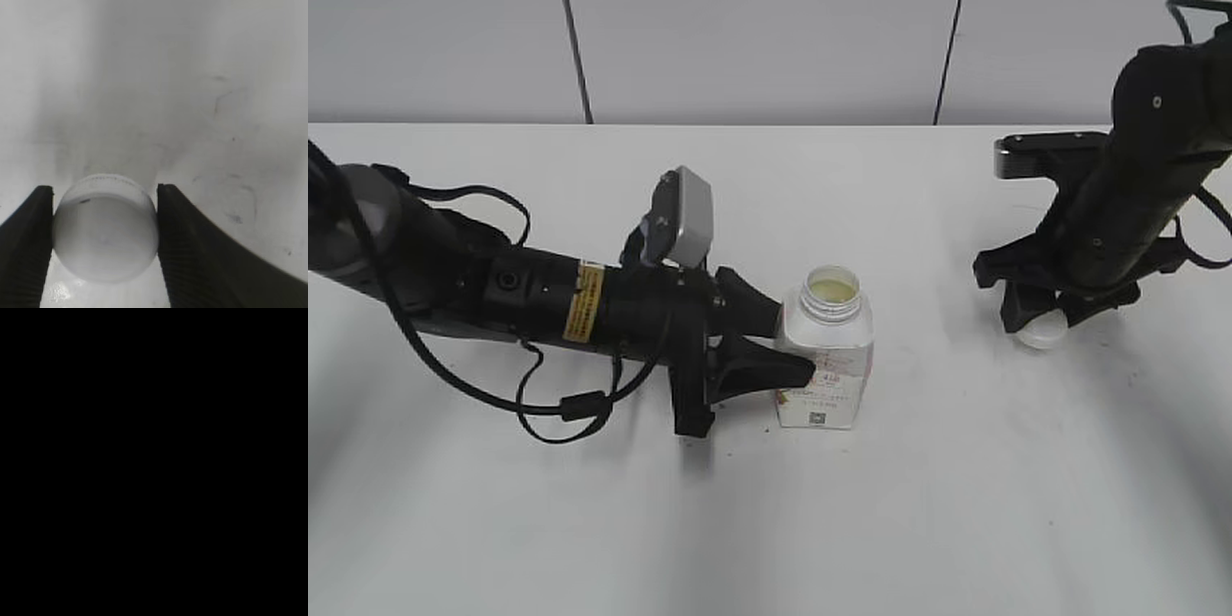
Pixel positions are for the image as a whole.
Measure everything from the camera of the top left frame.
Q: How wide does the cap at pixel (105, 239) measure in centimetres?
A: 3.6 cm.
